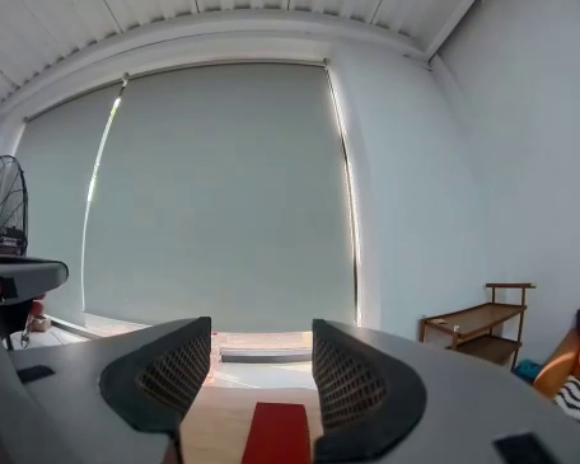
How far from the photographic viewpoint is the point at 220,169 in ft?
3.377

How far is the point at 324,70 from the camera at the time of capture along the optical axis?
1.269 meters

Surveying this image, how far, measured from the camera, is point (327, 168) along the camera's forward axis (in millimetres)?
1141

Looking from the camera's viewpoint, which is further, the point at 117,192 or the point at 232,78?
the point at 232,78

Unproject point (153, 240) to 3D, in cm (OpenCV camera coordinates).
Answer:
(-77.0, 5.7, 91.5)

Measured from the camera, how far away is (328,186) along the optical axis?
3.699 ft

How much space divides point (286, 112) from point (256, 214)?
2.400 feet

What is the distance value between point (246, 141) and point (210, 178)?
1.052 feet

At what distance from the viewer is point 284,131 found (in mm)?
1128

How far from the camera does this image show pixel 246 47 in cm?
106.8

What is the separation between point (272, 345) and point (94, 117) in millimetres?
2197

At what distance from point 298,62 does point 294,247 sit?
144.5cm

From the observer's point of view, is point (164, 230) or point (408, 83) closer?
point (164, 230)

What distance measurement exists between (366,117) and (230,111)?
86.5 cm

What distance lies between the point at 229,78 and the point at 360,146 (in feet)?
3.486

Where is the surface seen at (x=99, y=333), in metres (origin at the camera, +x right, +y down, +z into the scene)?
(-1.173, 0.679, 0.776)

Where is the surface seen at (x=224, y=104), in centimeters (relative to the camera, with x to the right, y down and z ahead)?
(-41.9, -86.6, 108.9)

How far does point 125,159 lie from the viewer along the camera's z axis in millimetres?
931

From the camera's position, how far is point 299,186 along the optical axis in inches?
43.14

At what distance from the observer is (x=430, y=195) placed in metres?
1.031

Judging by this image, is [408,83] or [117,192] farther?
[408,83]
